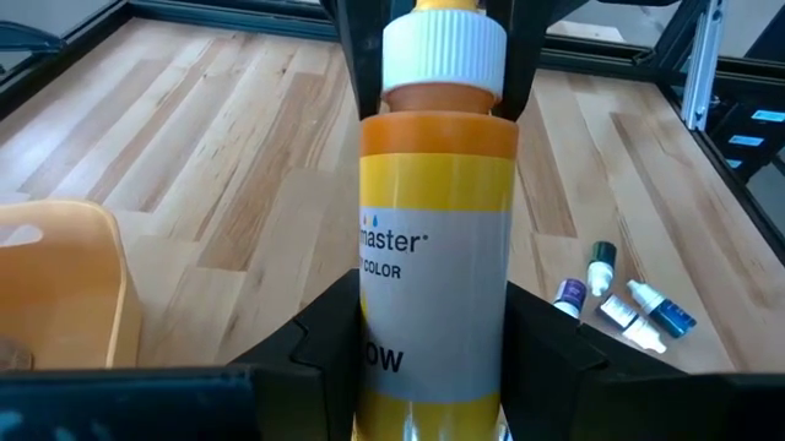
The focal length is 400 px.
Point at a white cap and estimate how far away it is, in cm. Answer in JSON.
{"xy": [443, 43], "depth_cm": 7.6}
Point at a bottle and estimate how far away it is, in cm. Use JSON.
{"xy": [669, 316], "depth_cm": 28.2}
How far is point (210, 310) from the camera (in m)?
0.274
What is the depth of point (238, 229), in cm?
32.2
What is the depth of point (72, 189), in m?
0.334
